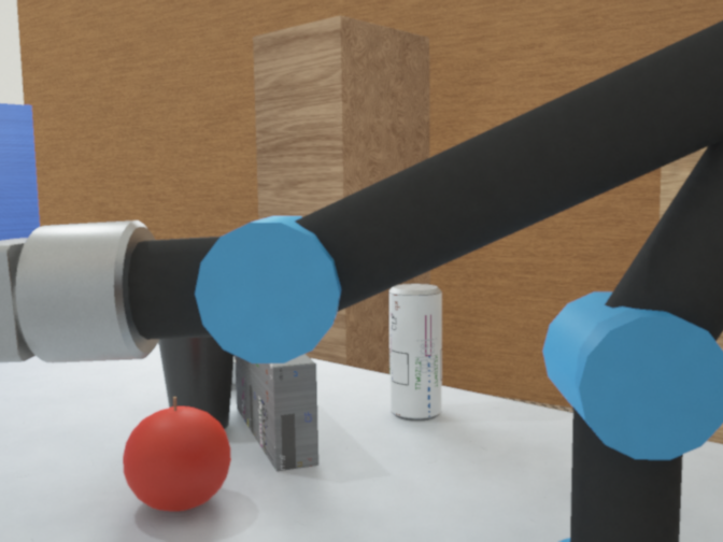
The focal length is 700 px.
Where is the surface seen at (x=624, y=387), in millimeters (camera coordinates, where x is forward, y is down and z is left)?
(324, 53, -119)

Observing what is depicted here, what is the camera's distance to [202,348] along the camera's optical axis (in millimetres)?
660

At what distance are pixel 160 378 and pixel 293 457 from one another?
13.92 inches

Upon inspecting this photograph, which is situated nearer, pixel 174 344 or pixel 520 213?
pixel 520 213

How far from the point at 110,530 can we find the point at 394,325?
333 millimetres

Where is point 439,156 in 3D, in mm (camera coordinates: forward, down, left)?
(342, -55, -38)

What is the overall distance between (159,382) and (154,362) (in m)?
0.105

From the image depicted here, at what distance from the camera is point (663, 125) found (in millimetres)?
322

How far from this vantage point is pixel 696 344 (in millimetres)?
321

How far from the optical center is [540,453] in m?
0.631

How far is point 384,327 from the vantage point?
2.309 m

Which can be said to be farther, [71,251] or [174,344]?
[174,344]

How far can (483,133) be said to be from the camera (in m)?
0.342

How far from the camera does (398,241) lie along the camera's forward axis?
0.332 meters

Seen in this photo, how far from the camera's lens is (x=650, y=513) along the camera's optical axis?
342 millimetres

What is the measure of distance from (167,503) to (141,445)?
0.148 ft
